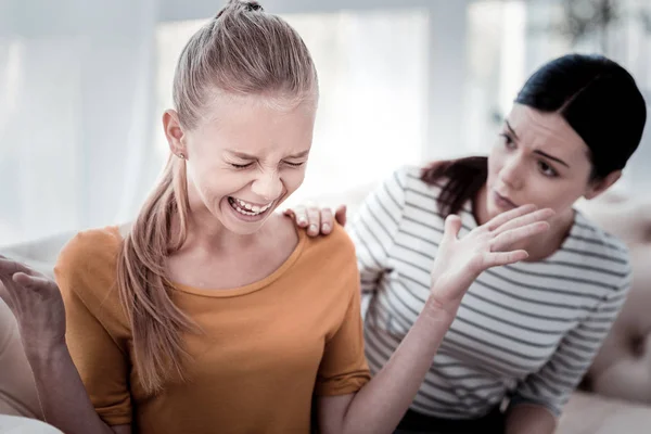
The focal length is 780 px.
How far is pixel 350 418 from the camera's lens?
4.04 feet

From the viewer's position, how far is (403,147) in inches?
113

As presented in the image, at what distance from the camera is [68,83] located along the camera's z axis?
67.1 inches

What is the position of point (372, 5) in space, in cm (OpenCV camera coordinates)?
(16, -71, 264)

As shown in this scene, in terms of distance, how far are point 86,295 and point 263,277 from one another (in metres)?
0.26

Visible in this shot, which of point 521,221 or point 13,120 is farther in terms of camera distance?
point 13,120

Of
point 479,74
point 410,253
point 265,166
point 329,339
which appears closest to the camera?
point 265,166

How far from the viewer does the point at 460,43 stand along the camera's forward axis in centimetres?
289

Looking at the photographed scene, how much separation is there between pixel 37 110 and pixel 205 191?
0.77 meters

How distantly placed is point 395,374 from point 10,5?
40.9 inches

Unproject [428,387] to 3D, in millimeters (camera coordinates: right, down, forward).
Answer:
(203, 338, 1546)

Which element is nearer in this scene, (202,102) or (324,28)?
(202,102)

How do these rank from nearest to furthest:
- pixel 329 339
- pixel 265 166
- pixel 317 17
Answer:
pixel 265 166 < pixel 329 339 < pixel 317 17

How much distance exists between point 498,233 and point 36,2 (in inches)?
41.4

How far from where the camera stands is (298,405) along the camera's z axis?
1.23m

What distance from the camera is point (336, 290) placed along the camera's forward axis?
1244 millimetres

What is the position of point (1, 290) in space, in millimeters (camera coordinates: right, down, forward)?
(-414, 94, 1001)

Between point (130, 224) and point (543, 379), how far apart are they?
88 cm

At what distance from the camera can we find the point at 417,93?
9.47 feet

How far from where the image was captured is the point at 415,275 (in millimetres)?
1498

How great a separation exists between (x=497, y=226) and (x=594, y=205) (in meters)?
0.81

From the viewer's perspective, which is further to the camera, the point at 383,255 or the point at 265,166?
the point at 383,255

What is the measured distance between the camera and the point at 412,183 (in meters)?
1.57
